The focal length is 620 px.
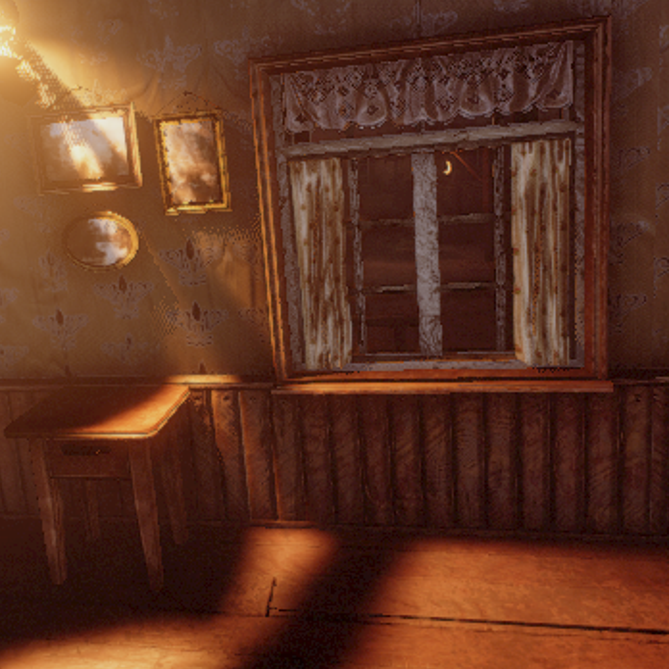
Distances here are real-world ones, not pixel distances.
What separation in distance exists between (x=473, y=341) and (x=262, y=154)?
24.7 ft

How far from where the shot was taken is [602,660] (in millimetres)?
2607

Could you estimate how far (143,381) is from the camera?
333 cm

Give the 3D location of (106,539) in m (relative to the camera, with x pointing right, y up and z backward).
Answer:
(-1.28, -1.12, -3.42)

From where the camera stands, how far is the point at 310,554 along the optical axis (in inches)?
128

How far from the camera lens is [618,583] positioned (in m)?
3.02

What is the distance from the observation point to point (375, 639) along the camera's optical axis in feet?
8.91

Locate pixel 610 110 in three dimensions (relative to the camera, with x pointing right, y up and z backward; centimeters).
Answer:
(121, 101, -279)

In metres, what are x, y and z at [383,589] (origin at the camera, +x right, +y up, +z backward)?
(0.20, -1.14, -2.98)

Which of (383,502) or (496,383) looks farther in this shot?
(383,502)

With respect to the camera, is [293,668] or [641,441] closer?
[293,668]

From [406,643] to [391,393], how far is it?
105cm

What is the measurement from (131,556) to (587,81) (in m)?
3.18

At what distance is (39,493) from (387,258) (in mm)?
15796

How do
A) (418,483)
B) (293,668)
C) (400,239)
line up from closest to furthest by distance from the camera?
(293,668) < (418,483) < (400,239)

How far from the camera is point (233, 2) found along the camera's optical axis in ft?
9.06

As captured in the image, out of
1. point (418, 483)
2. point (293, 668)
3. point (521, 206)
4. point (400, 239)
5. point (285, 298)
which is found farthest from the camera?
point (400, 239)

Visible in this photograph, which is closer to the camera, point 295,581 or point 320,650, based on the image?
point 320,650

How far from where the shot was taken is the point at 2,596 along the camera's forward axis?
2985 millimetres

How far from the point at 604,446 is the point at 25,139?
3.31 metres

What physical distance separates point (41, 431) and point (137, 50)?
190 cm

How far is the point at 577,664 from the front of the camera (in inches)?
102

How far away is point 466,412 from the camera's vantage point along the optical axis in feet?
10.5
